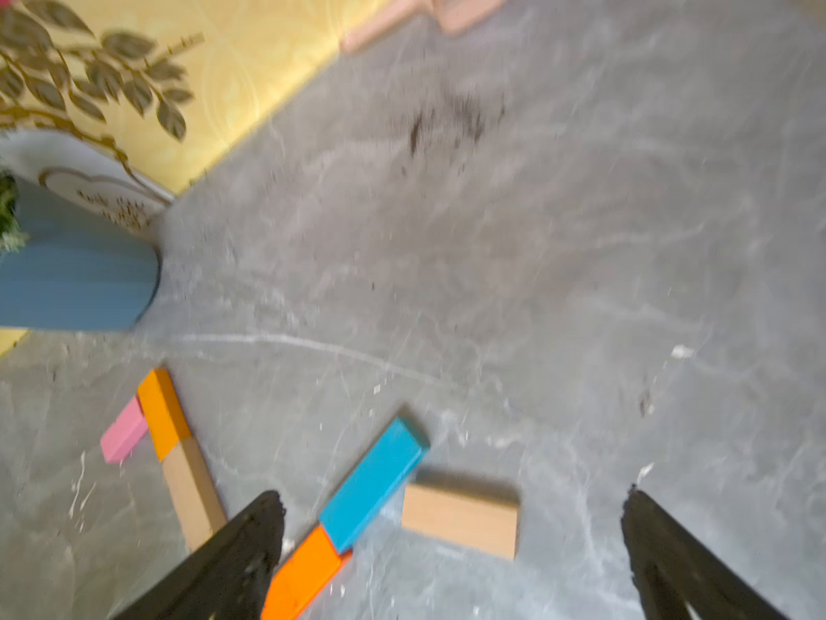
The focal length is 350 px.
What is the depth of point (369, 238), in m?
0.314
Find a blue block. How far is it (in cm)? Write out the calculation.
Position in the image: (401, 446)
Edges: (329, 537), (415, 430)
Size in pixels = sqrt((415 - 329)^2 + (537 - 430)^2) = 137 px
Actual size ≈ 9.4 cm
Distance = focal length * actual size / size in pixels = 350 * 9.4 / 137 = 24.0 cm
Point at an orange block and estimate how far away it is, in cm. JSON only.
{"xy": [157, 394], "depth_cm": 34.5}
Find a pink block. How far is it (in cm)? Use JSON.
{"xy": [129, 427], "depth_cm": 35.1}
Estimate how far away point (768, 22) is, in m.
0.232
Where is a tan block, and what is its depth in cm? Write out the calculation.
Position in the image: (184, 470)
Edges: (172, 500), (214, 486)
Size in pixels = sqrt((214 - 172)^2 + (500 - 486)^2) = 44 px
Actual size ≈ 4.0 cm
Distance = focal length * actual size / size in pixels = 350 * 4.0 / 44 = 31.8 cm
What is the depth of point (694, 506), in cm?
18.9
